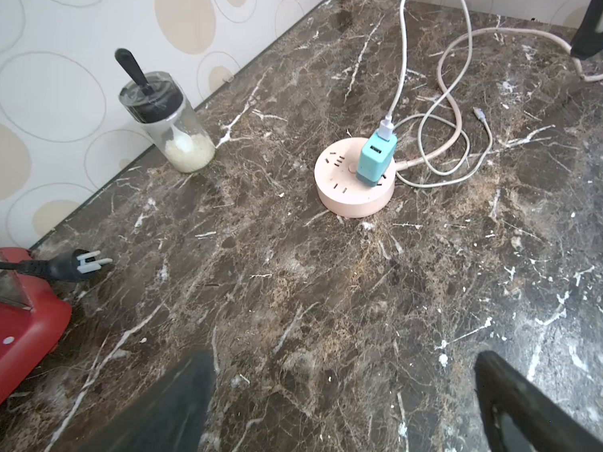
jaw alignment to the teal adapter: 3.7 centimetres to the right; 1.4 centimetres up
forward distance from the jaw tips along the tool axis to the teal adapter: 21.1 centimetres
